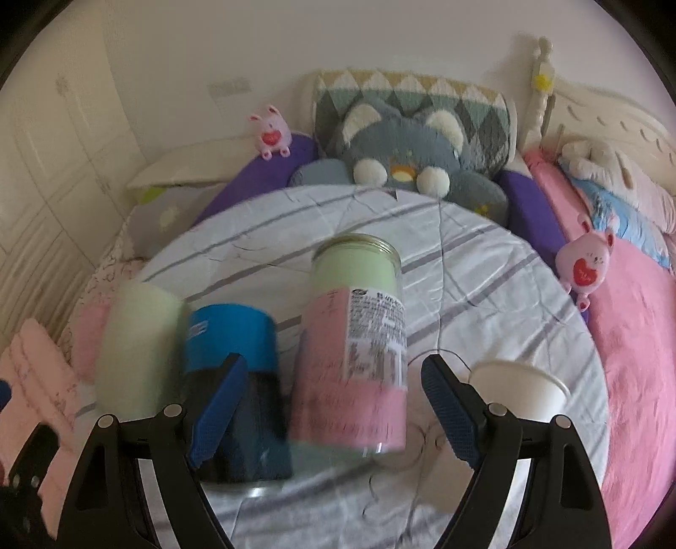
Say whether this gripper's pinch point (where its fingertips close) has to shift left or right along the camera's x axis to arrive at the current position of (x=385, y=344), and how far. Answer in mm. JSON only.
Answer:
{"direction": "right", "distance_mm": 25}

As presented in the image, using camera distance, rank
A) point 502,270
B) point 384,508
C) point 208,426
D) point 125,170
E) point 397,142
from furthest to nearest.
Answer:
point 125,170, point 397,142, point 502,270, point 384,508, point 208,426

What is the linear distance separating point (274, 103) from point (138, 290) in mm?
1147

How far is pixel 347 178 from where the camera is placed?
2.245 ft

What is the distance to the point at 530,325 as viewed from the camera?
0.600ft

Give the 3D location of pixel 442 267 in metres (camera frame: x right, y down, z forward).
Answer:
(0.101, -0.020, 0.228)

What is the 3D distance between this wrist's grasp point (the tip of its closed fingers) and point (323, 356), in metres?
0.007

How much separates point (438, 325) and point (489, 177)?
0.738m

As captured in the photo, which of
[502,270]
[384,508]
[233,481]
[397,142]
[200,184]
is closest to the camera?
[233,481]

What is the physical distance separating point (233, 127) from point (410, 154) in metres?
0.962

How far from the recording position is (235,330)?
0.143 meters

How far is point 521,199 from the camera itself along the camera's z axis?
517 mm

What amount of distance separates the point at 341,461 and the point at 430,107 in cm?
85.8

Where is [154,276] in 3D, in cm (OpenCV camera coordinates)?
(-20.7, -1.5, 25.1)

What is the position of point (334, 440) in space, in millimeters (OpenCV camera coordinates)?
(0, 67, 102)

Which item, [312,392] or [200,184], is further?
[200,184]

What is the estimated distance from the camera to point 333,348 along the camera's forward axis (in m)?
0.127

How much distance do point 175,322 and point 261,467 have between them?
4.53 inches

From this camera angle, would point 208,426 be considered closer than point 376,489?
Yes

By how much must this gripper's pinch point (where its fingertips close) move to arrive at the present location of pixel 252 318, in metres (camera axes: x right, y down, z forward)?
(-0.051, -0.019, 0.025)

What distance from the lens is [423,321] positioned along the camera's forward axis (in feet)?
0.649

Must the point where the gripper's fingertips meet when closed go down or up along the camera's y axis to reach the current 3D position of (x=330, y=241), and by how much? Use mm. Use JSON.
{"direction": "up", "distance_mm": 70}

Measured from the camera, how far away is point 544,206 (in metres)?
0.500

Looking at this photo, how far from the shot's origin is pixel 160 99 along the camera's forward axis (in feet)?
3.119

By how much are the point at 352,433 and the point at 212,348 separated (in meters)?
0.088

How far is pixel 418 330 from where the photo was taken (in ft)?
0.637

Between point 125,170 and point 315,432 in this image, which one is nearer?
point 315,432
